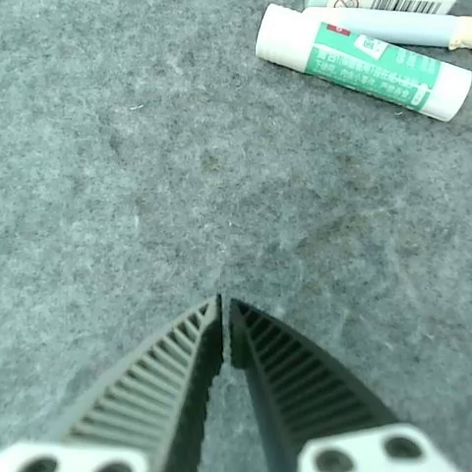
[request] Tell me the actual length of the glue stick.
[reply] roughly 81 mm
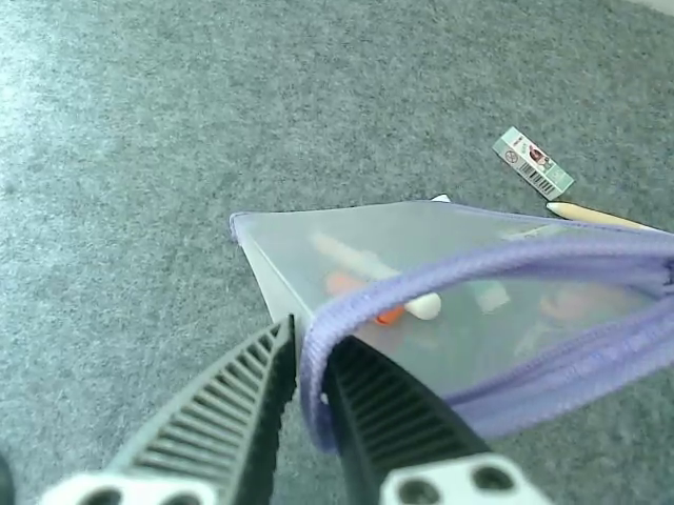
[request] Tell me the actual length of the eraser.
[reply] roughly 62 mm
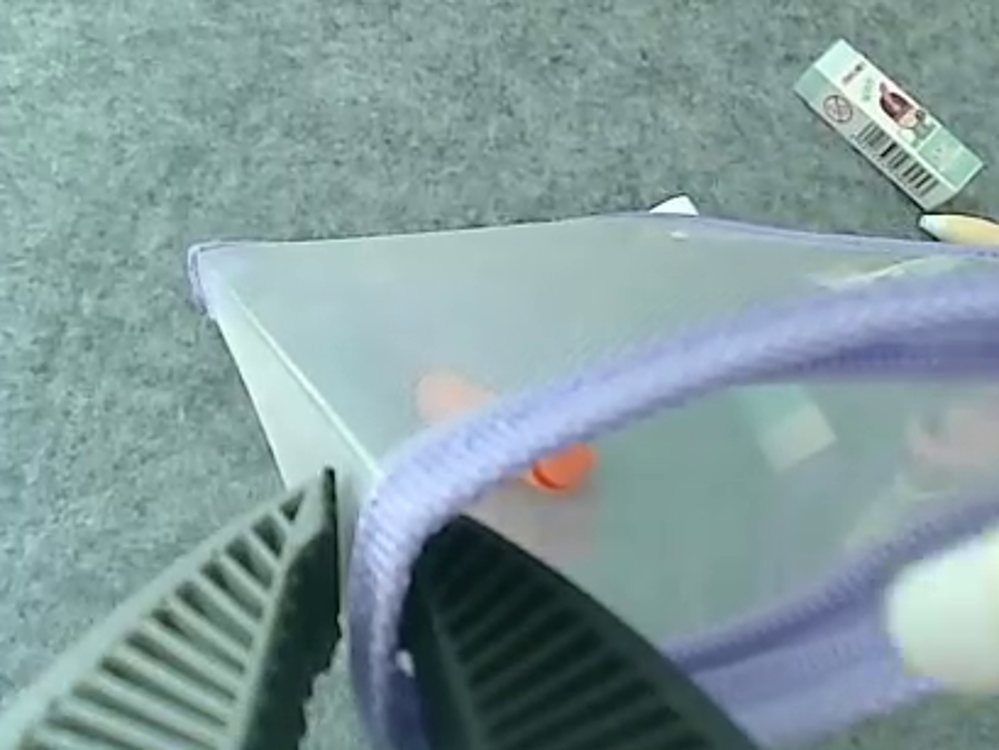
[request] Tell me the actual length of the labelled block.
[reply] roughly 61 mm
